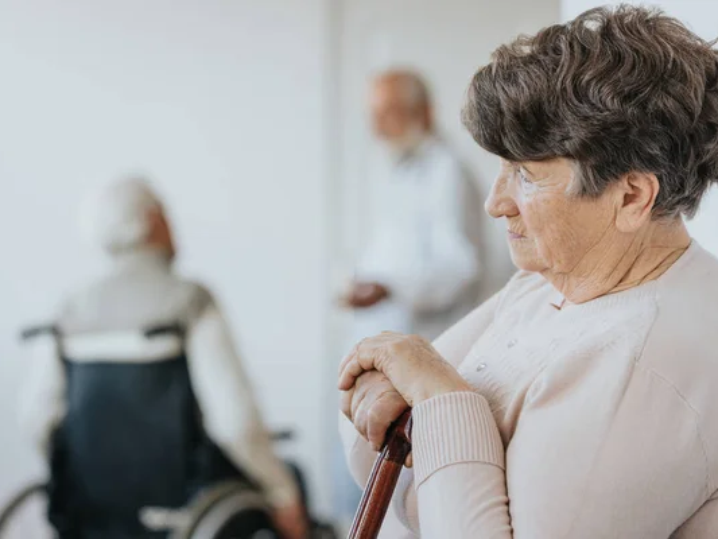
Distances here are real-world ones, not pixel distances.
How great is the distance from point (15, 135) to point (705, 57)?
2.13 m

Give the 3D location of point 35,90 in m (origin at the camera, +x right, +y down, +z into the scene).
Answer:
(-0.82, -0.45, 2.63)

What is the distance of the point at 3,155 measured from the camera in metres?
2.61

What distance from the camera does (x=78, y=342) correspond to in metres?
2.50

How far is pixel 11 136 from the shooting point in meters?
2.62

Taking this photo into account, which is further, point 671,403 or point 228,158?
point 228,158

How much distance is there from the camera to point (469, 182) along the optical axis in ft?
8.23

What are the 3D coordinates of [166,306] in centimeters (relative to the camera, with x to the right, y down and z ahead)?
(-46, 9, 250)

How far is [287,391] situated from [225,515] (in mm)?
382

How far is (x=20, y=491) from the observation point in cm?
257

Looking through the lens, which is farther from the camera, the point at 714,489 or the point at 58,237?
the point at 58,237

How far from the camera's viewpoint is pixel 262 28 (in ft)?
9.03

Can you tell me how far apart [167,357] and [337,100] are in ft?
2.78

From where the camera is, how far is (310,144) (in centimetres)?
280

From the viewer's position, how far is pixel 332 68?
110 inches

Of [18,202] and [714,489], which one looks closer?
[714,489]

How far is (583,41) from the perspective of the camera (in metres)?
0.83

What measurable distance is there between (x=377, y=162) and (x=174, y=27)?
25.0 inches

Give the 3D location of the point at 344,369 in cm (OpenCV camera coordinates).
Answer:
(-1, 9, 94)

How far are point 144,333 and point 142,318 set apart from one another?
39 mm

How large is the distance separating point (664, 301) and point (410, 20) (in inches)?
80.0
